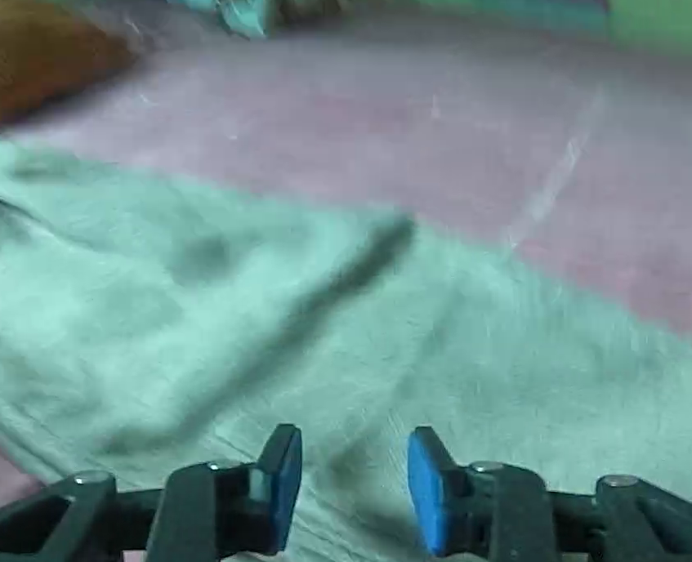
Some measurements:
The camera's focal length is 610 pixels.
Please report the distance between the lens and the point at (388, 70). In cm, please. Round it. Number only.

78

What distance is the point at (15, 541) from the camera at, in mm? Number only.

71

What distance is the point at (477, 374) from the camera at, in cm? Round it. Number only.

28

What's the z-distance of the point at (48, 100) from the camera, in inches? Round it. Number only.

27

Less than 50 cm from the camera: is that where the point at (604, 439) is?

Yes.

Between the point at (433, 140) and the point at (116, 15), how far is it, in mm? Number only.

684

